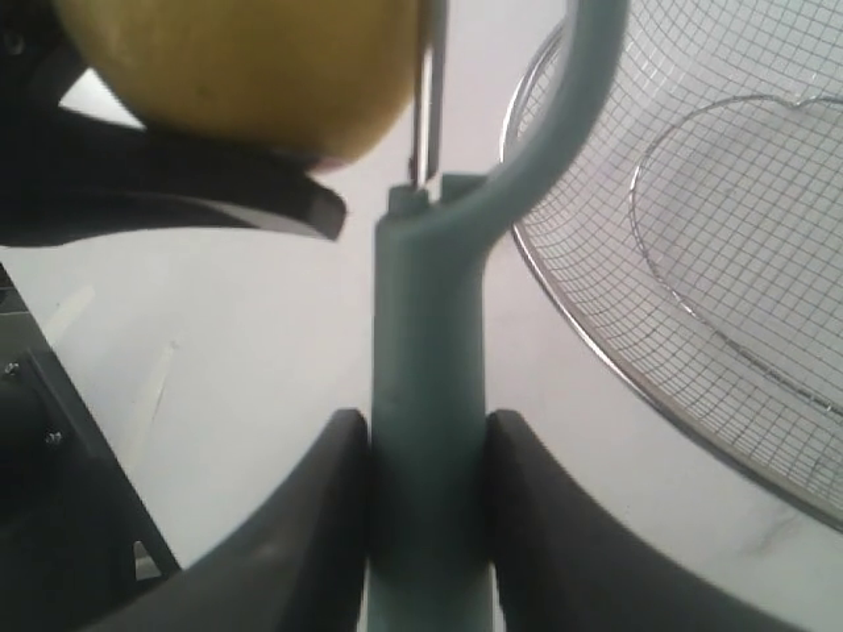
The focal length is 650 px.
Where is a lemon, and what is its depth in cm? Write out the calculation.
Position in the image: (308, 78)
Edge pixels: (106, 80), (412, 80)
Span in pixels = 412 − 106 = 306 px
Actual span ≈ 4.4 cm
Distance = focal length × actual span ÷ span in pixels = 650 × 4.4 ÷ 306 = 9.3 cm
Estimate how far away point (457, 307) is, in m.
0.102
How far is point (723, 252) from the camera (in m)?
0.300
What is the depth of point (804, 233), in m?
0.289
